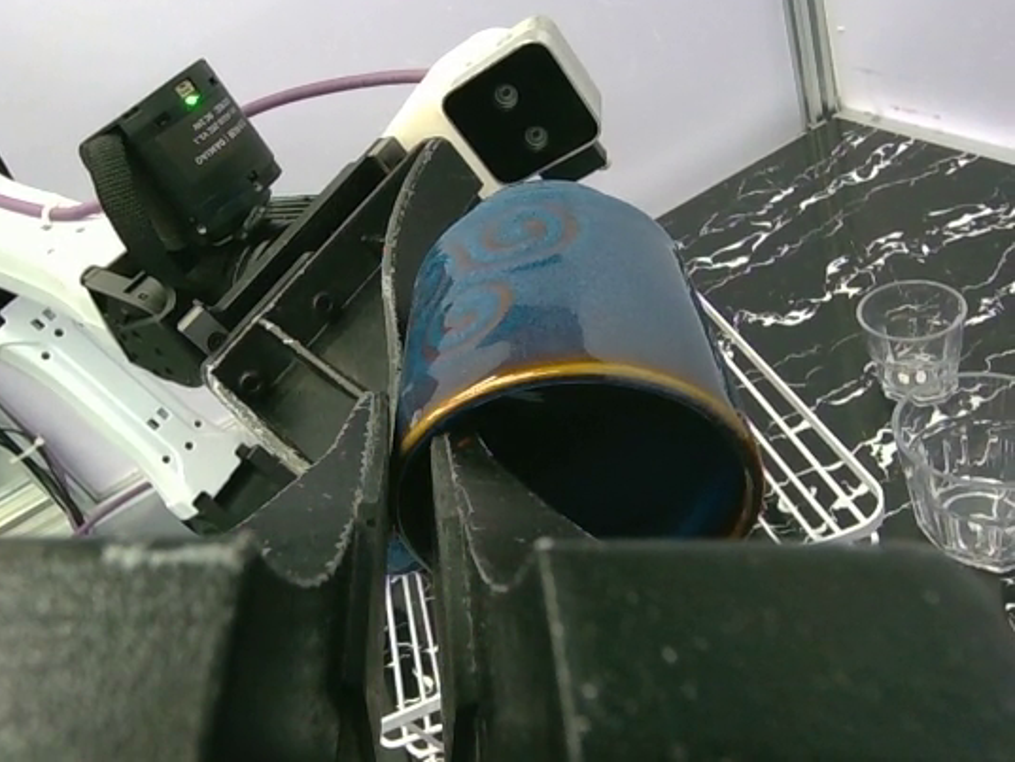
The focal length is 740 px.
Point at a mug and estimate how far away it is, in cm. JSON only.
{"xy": [558, 337], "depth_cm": 11.8}
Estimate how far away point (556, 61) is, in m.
0.230
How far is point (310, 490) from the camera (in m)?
0.095
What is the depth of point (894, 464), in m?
0.501
